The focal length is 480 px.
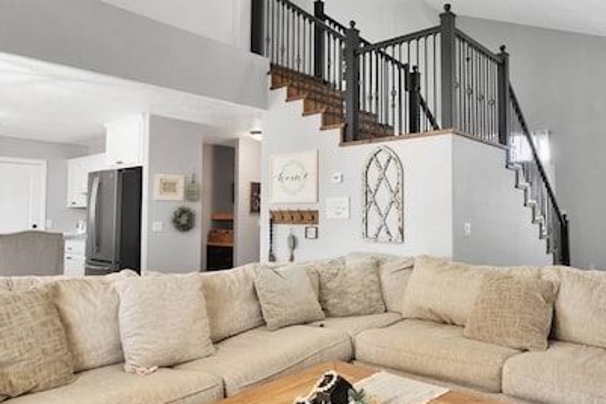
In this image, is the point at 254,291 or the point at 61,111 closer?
the point at 254,291

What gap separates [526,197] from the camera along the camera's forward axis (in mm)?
5132

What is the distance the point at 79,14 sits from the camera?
12.6ft

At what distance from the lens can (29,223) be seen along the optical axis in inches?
279

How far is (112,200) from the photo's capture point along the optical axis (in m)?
5.43

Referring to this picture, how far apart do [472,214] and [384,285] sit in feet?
3.70

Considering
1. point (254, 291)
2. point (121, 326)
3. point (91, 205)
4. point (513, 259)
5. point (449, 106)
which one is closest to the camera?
point (121, 326)

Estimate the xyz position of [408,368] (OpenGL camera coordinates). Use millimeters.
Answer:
(623, -968, -2763)

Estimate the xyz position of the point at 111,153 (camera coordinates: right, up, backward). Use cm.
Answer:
(-226, 58, -595)

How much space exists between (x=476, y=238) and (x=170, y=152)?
11.5 ft

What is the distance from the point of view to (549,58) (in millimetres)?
7472

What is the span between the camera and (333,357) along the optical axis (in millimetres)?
2920

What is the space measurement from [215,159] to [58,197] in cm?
229

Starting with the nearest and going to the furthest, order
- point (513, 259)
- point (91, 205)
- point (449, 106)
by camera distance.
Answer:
point (449, 106), point (513, 259), point (91, 205)

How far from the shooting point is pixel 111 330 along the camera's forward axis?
2.54 meters

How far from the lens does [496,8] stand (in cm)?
701

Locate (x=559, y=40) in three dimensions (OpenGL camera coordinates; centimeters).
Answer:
(421, 265, -737)

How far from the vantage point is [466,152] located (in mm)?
4080

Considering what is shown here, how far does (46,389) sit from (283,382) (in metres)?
0.99

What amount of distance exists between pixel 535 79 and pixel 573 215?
234 cm

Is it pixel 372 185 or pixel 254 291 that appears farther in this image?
pixel 372 185

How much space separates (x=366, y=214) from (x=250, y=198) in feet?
9.56

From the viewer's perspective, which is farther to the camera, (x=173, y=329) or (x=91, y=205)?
(x=91, y=205)
